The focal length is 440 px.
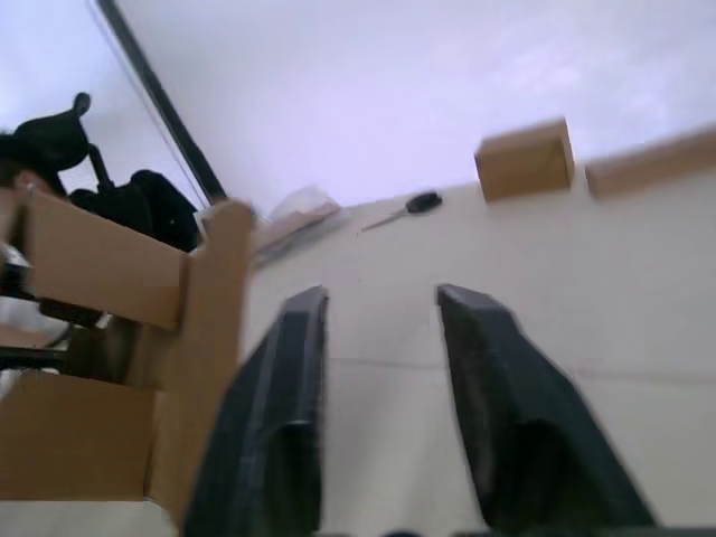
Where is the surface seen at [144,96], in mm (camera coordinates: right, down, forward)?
(-492, -390, 1001)

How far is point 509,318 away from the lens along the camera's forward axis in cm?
7.8

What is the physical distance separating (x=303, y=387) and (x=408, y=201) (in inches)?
23.30

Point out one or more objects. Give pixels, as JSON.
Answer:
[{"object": "box", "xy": [95, 448]}]

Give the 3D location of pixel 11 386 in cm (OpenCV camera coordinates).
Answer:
(-11.6, 4.1, 14.5)

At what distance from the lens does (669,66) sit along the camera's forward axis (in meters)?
0.520

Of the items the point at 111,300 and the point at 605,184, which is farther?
the point at 605,184

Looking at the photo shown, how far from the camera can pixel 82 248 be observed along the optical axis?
0.539 feet

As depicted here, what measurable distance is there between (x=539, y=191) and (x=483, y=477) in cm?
48.2

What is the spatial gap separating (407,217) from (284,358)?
1.769ft

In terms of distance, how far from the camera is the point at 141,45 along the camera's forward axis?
0.961 metres

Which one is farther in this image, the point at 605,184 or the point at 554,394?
the point at 605,184

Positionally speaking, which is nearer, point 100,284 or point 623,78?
point 100,284

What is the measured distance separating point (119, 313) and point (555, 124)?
0.491 m

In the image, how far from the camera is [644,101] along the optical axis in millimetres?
549

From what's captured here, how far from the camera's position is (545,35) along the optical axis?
1.848ft

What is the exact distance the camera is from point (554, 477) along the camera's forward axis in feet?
0.202

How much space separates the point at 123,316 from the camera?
0.172 m
